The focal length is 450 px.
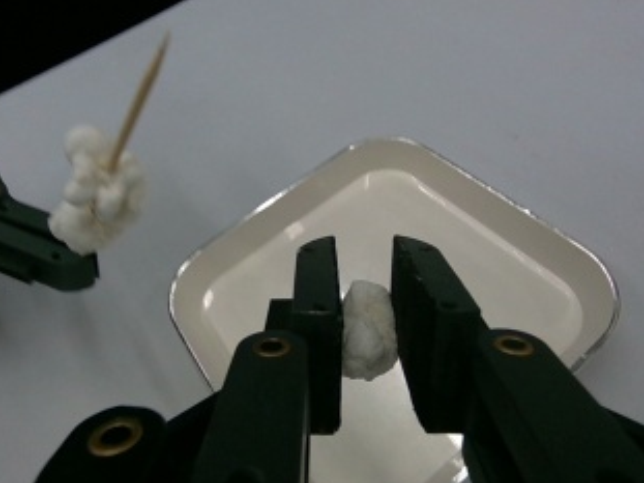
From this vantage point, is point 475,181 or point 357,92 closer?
point 475,181

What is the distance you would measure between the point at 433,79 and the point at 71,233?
0.237 metres

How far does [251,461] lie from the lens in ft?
0.160

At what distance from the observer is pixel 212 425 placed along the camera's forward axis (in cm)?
5.4

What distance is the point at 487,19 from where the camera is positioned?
0.322 metres

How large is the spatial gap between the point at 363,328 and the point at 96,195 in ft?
0.337

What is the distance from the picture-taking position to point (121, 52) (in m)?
0.427

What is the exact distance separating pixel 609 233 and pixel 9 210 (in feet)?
0.838

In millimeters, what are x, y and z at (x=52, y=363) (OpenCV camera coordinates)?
(-135, 61, 225)

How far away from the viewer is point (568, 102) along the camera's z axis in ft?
0.831

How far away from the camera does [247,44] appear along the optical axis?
1.246 ft

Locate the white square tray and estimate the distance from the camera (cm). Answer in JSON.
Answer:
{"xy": [547, 262], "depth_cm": 19.0}

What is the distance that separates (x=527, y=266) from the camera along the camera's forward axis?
19.5cm

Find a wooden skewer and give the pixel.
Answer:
(141, 88)

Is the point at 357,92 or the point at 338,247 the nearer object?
the point at 338,247

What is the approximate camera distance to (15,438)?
204 mm

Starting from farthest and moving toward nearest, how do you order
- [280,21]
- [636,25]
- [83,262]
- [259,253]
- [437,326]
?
1. [280,21]
2. [636,25]
3. [259,253]
4. [83,262]
5. [437,326]

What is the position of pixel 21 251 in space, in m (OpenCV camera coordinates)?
(-0.116, 0.004, 0.173)

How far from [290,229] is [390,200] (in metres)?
0.055
